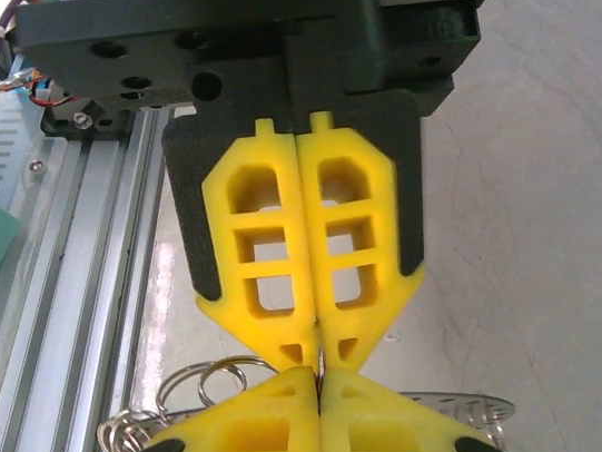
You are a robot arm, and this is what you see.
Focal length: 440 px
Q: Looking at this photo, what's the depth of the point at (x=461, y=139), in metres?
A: roughly 0.353 m
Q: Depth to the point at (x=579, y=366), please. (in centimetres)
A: roughly 27.4 cm
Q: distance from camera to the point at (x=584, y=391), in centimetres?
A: roughly 26.8 cm
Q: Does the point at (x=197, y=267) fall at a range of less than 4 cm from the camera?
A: no
